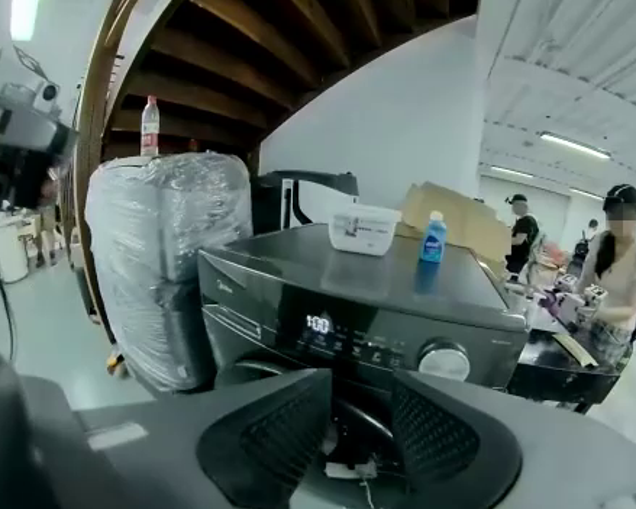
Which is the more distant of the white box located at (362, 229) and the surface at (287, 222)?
the surface at (287, 222)

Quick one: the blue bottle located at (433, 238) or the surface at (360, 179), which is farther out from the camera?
the surface at (360, 179)

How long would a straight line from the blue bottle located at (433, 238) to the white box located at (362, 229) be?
~16.0cm

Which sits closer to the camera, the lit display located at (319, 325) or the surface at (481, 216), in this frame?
the lit display located at (319, 325)

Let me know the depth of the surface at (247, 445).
~5.5cm

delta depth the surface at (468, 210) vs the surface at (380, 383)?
~63.8cm

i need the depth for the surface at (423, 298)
~27.7cm

